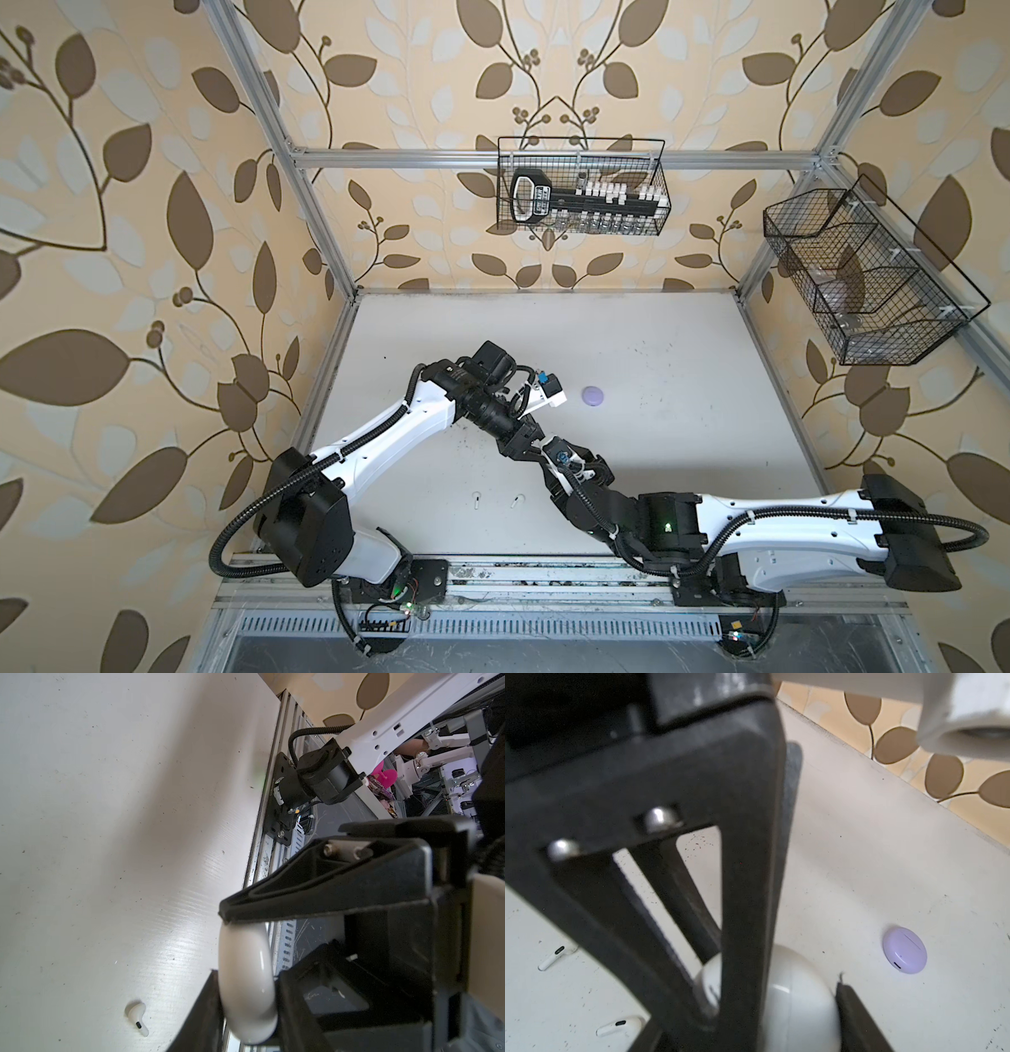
**Question:** Which way to the white charging case @ (803, 1018) from the tool tip, left or right?
A: right
B: left
**Answer:** A

